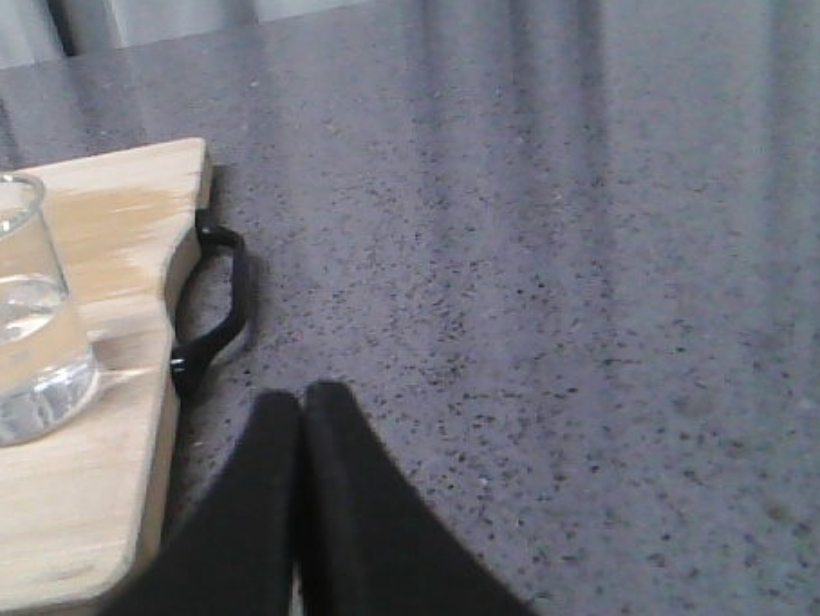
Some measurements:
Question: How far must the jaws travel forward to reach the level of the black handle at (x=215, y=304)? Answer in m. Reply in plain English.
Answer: The forward offset of the black handle at (x=215, y=304) from the gripper's fingertips along the gripper's axis is 0.188m.

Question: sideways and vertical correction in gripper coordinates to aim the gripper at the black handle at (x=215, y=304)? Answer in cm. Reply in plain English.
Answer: To line the gripper up with the black handle at (x=215, y=304) in its own frame, it should move 3.2cm to the left and 7.3cm down.

